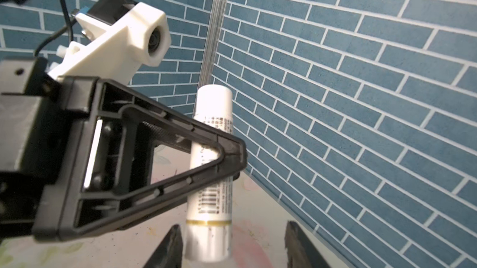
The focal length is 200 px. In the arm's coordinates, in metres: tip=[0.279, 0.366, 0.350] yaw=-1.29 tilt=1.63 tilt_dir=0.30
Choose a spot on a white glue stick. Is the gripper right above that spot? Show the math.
White glue stick: at (209, 214)
Where the gripper would land: (222, 250)
Offset right in the picture ≈ -0.010 m
Offset up in the picture ≈ 0.009 m
Picture right, in the arm's axes = (cos(yaw), sin(yaw)) = (cos(-1.29), sin(-1.29)) = (0.277, -0.961)
Picture up, in the arm's axes = (-sin(yaw), cos(yaw)) = (0.961, 0.277)
Move = offset right × picture right + offset up × picture up = -0.010 × (0.277, -0.961) + 0.009 × (0.961, 0.277) = (0.006, 0.012) m
Target = tip + move = (0.279, 0.366) + (0.006, 0.012) = (0.285, 0.378) m
Distance to move = √(0.006² + 0.012²) = 0.013 m
Lined up (within 0.02 m)? 0.013 < 0.02, so yes
